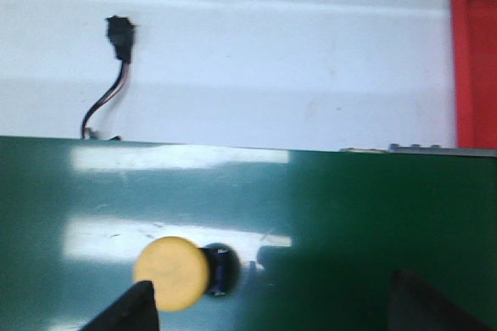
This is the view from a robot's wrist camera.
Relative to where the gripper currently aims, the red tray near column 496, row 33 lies 20 centimetres right and 7 centimetres up.
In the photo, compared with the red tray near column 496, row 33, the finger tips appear lower.
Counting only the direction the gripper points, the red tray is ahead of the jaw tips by 30 centimetres.
